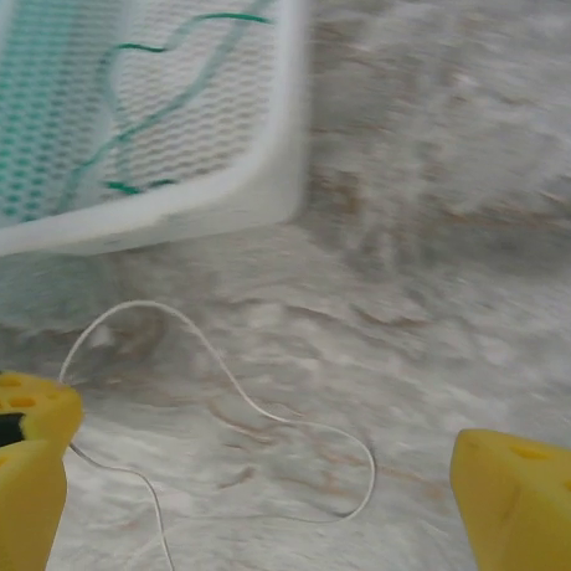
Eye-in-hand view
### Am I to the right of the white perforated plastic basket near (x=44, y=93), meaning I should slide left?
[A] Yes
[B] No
[A] Yes

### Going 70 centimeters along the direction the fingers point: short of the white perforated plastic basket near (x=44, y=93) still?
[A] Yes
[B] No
[B] No

